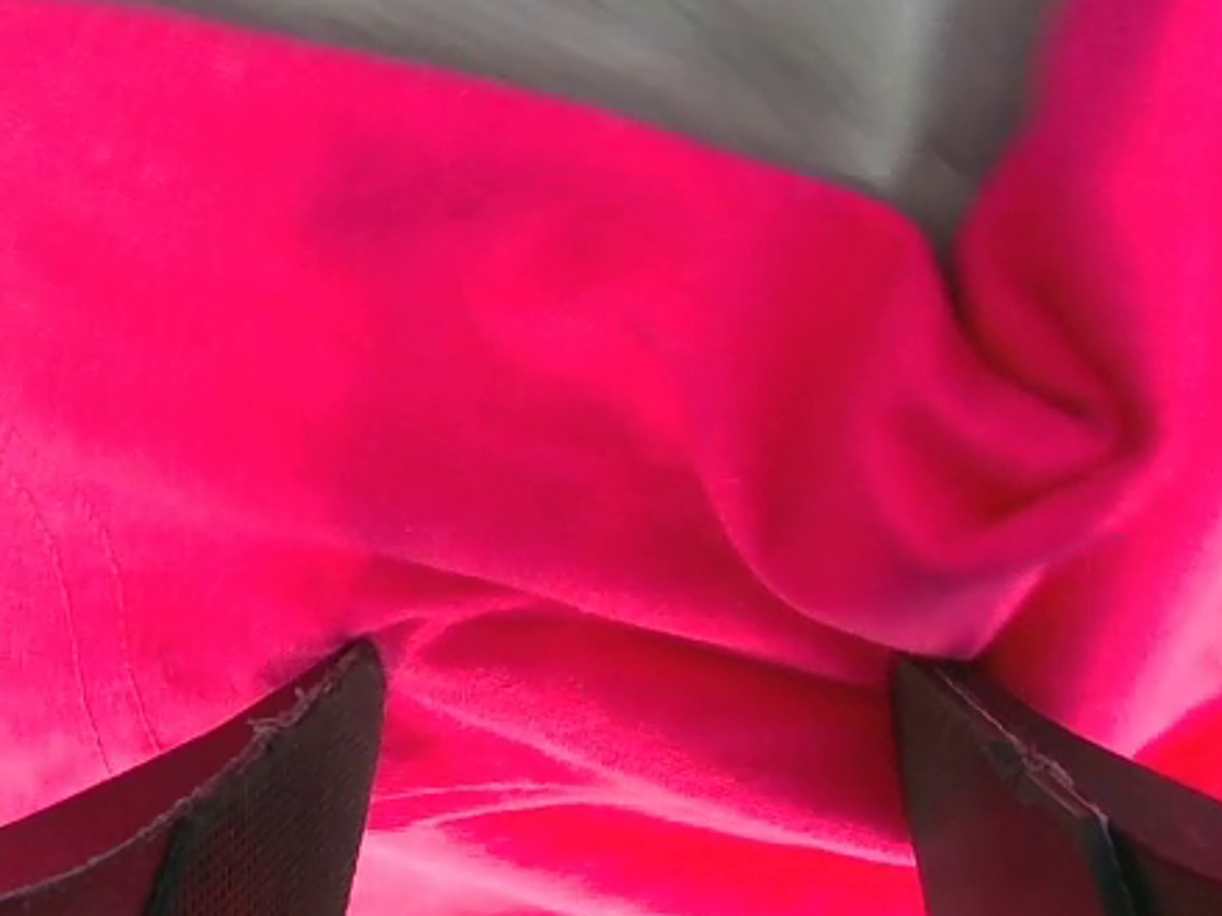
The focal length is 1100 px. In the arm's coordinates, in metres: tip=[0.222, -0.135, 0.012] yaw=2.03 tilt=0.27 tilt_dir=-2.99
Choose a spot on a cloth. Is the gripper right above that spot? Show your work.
Cloth: at (212, 352)
Where the gripper would land: (646, 671)
Error right in the picture ≈ -0.046 m
Error up in the picture ≈ 0.049 m
Picture right, in the arm's axes = (cos(yaw), sin(yaw)) = (cos(2.03), sin(2.03)) = (-0.443, 0.896)
Picture up, in the arm's axes = (-sin(yaw), cos(yaw)) = (-0.896, -0.443)
Move = error right × picture right + error up × picture up = -0.046 × (-0.443, 0.896) + 0.049 × (-0.896, -0.443) = (-0.024, -0.063) m
Target = tip + move = (0.222, -0.135) + (-0.024, -0.063) = (0.198, -0.198) m
Distance to move = √((-0.024)² + (-0.063)²) = 0.067 m
Lined up (within 0.02 m)? 0.067 ≥ 0.02, so no
